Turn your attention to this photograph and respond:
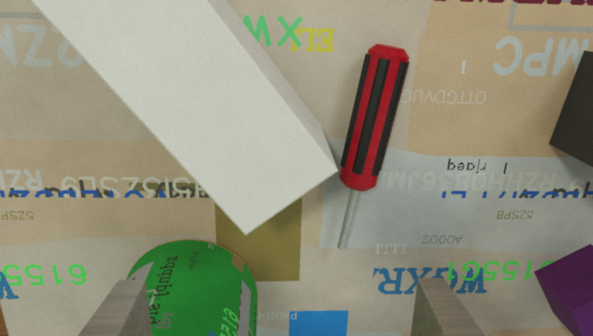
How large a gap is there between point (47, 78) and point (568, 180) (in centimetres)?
27.3

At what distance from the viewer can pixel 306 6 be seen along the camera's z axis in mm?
204

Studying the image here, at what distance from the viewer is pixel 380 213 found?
24.5 cm

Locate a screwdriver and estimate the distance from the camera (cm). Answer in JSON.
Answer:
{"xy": [371, 123], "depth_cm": 20.5}

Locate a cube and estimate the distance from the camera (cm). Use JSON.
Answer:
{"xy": [570, 290], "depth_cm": 24.2}

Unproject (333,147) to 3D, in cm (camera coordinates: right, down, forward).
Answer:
(1.9, -1.1, 23.0)

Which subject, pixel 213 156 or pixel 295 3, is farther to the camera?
pixel 295 3

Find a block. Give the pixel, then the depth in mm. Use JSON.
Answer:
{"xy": [203, 97], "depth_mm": 153}

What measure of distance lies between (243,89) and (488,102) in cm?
13.7

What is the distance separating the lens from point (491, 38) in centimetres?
21.4

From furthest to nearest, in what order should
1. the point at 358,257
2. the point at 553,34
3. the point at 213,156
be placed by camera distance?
the point at 358,257 > the point at 553,34 > the point at 213,156

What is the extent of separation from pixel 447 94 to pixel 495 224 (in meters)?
0.083

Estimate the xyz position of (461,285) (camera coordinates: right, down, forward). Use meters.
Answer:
(0.099, 0.070, 0.266)

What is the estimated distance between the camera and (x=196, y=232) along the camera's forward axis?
243 millimetres

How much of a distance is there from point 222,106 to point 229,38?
0.023 meters

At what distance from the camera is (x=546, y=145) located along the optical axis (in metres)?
0.236

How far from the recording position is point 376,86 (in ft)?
0.654

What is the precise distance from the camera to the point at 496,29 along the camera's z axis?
0.213m

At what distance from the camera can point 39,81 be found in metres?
0.210

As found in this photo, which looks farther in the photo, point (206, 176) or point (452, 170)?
point (452, 170)
